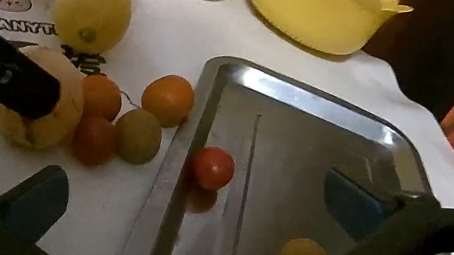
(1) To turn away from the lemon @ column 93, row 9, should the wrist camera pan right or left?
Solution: Right
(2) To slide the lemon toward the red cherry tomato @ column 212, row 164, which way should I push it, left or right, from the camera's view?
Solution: Right
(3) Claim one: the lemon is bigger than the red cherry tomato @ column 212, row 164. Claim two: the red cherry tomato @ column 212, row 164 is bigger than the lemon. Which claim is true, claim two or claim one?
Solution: Claim one
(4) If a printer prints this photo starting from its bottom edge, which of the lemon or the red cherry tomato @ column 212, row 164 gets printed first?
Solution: The red cherry tomato
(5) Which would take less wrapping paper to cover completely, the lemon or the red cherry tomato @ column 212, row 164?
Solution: The red cherry tomato
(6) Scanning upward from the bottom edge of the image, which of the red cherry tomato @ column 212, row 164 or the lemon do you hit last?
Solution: The lemon
